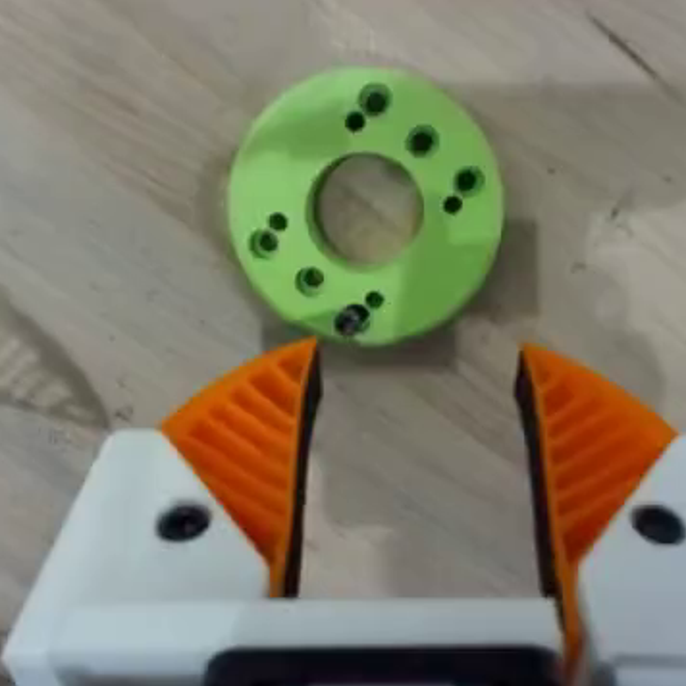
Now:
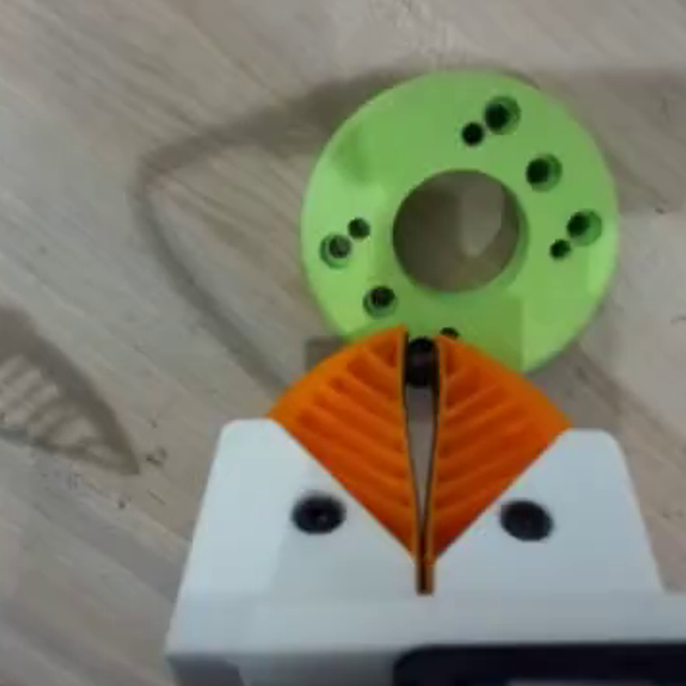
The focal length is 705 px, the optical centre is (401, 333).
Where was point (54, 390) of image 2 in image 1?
[32, 356]
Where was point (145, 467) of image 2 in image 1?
[115, 422]
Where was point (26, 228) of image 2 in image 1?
[0, 213]
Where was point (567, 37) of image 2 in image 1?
[457, 22]
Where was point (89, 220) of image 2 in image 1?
[54, 204]
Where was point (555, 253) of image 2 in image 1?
[455, 210]
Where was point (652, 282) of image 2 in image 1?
[550, 234]
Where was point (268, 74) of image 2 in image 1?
[200, 68]
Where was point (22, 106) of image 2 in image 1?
out of view
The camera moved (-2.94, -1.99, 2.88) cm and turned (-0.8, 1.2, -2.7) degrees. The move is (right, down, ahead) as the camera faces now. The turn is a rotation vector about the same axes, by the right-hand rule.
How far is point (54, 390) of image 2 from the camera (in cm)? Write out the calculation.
Same point in image 1: (32, 356)
Lens distortion: small
Corrected for the turn = (32, 356) rotated by (0.8, -1.2, 2.7) degrees = (13, 328)
Parallax in y = 328 − 390 = -62 px
Pixels from centre = 328 − 333 = -5 px
Depth = (focal length × move down − pixels from centre × move ahead) ÷ parallax = (705 × (-1.99) − (-5) × 2.88) ÷ (-62) = (-1402.95 − (-14.4)) ÷ (-62) = -1388.55 ÷ (-62) = 22.4 cm
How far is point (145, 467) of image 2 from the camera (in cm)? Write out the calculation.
Same point in image 1: (115, 422)
Lens distortion: small
Corrected for the turn = (115, 422) rotated by (0.8, -1.2, 2.7) degrees = (94, 399)
Parallax in y = 399 − 467 = -68 px
Pixels from centre = 399 − 333 = 66 px
Depth = (focal length × move down − pixels from centre × move ahead) ÷ parallax = (705 × (-1.99) − 66 × 2.88) ÷ (-68) = (-1402.95 − 190.08) ÷ (-68) = -1593.03 ÷ (-68) = 23.4 cm
